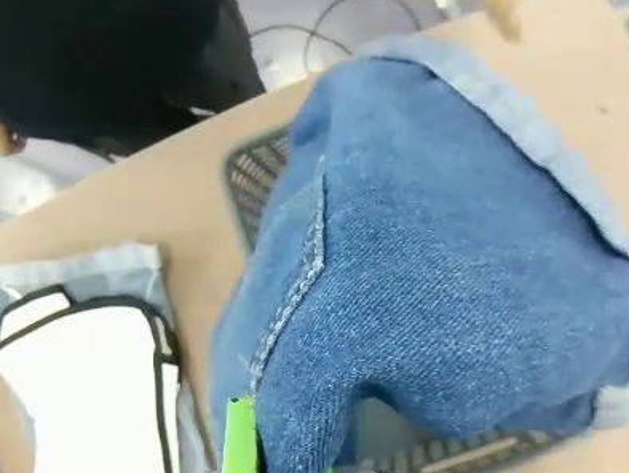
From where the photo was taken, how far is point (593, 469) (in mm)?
496

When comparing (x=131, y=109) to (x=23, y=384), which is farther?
(x=131, y=109)

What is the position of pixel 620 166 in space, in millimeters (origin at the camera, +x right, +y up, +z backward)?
(304, 75, -524)

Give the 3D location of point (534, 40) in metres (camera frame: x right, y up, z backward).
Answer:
(0.225, 0.205, -0.549)

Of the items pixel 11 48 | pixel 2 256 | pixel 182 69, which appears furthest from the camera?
pixel 182 69

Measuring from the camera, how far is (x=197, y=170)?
587 mm

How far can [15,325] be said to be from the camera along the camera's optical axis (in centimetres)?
55.4

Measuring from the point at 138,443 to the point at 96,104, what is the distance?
0.416 m

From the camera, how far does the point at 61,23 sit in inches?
20.31

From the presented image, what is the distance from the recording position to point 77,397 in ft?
1.736

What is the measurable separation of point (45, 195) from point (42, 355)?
1.172 m

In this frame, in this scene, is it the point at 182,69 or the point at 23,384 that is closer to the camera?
the point at 23,384

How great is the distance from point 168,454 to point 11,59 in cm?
42.5

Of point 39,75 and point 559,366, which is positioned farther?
point 39,75

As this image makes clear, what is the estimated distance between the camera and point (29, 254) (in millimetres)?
607

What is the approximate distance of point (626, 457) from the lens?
492 mm

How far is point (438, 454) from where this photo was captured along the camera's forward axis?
47.3 cm

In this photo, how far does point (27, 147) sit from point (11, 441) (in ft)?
4.092

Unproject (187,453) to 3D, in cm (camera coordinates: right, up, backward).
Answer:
(-12.3, -20.7, -52.5)

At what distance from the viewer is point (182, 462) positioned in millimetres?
524

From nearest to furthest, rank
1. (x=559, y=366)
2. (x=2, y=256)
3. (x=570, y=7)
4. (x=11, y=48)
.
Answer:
(x=559, y=366) < (x=11, y=48) < (x=570, y=7) < (x=2, y=256)

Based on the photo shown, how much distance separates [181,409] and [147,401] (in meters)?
0.035
